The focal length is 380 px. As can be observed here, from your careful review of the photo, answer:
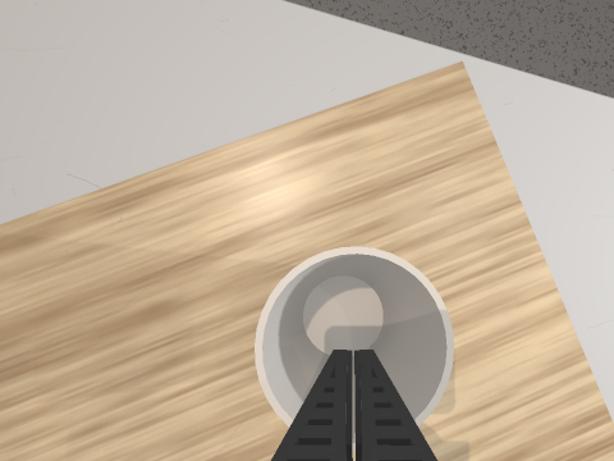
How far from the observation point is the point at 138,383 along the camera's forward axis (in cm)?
23.9

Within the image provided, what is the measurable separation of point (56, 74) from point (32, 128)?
3.7 cm

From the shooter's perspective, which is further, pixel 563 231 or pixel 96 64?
pixel 96 64

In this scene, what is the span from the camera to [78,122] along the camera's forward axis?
0.254 metres

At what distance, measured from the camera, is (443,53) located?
0.249 m

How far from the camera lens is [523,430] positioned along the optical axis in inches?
8.91

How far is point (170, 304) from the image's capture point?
0.242m

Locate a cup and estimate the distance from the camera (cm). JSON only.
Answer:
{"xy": [354, 323], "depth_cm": 23.2}

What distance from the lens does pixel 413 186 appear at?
242 mm

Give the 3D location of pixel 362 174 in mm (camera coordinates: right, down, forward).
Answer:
(37, -36, 244)

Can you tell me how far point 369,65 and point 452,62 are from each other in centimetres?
5.7

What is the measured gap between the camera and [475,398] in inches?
9.03

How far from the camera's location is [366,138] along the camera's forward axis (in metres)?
0.245

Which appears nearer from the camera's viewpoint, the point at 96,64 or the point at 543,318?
the point at 543,318

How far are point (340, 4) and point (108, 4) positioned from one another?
111.7cm

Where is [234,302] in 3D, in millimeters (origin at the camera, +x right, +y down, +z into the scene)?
(-43, 45, 240)

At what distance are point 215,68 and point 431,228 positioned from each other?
0.174m
